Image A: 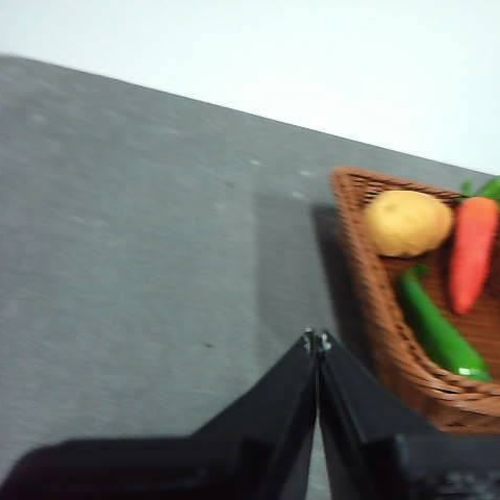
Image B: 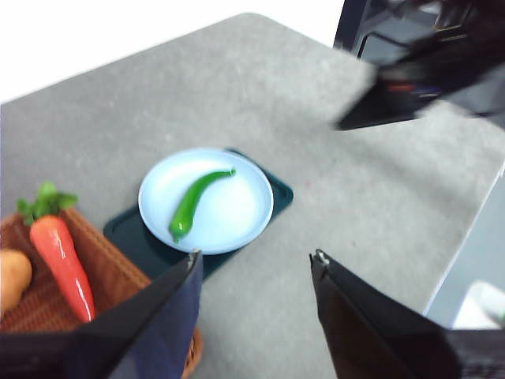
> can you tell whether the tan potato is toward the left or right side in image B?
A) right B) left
B
